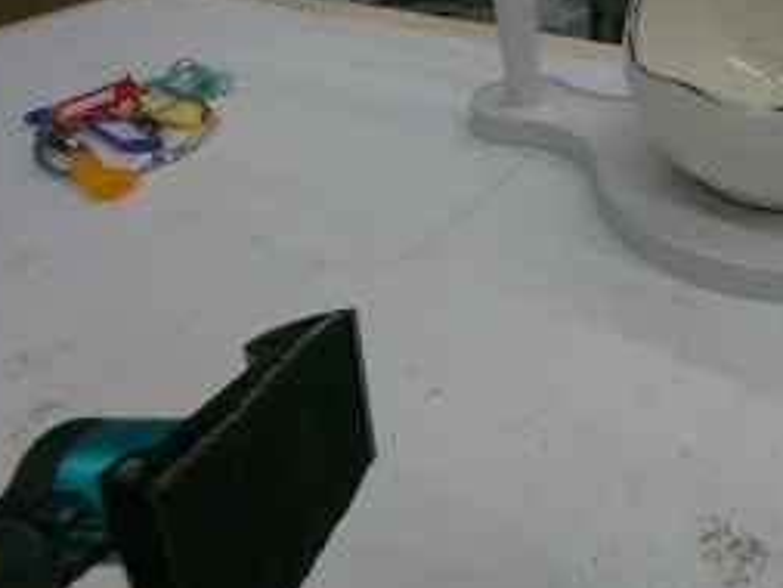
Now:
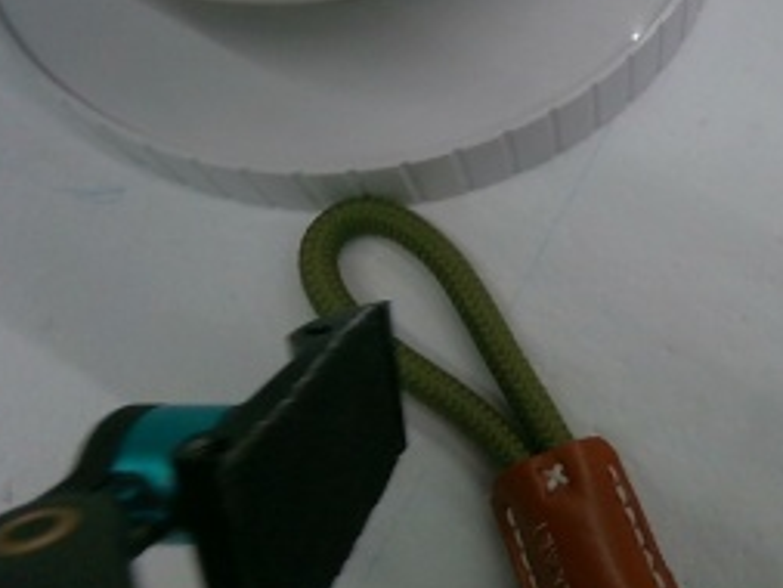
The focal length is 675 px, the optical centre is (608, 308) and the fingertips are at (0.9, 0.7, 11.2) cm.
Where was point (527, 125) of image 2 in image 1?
out of view
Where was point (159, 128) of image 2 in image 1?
[714, 250]
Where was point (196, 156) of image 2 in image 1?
[739, 261]
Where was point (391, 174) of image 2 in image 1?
out of view
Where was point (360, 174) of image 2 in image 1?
out of view
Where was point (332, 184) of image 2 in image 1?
out of view
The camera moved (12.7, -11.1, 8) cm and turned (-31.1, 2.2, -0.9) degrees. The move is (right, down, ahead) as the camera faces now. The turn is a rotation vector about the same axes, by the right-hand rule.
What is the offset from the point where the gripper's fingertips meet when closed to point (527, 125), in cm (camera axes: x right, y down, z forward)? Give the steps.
Match in image 1: out of view, so can't triangulate
Depth by eye ≈ 13.3 cm
Right of the camera = (x − centre x) × depth ÷ focal length = (527 − 608) × 13.3 ÷ 675 = -1.6 cm
Down from the camera = (y − centre y) × depth ÷ focal length = (125 − 308) × 13.3 ÷ 675 = -3.6 cm
Offset = (right, down, depth) − fingertips = (-1.6, -3.6, 13.3) − (0.9, 0.7, 11.2) = (-2.5, -4.3, 2.1) cm
Would the fingertips close on that exact spot? no
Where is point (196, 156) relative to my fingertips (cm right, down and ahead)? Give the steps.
Match in image 1: (739, 261)
Lens distortion: small
Without the rotation = (739, 261) rotated by (31.1, -2.2, 0.9) degrees = (741, -161)
Disparity in x = 741 − 196 = 545 px
Pixels from centre = 741 − 608 = 133 px
Depth = (focal length × move right − pixels from centre × move ahead) ÷ disparity = (675 × 12.7 − 133 × 8) ÷ 545 = (8572.5 − 1064) ÷ 545 = 7508.5 ÷ 545 = 13.8 cm
Right of the camera = (x − centre x) × depth ÷ focal length = (196 − 608) × 13.8 ÷ 675 = -8.4 cm
Down from the camera = (y − centre y) × depth ÷ focal length = (156 − 308) × 13.8 ÷ 675 = -3.1 cm
Offset = (right, down, depth) − fingertips = (-8.4, -3.1, 13.8) − (0.9, 0.7, 11.2) = (-9.3, -3.8, 2.6) cm
Would the fingertips close on that exact spot? no
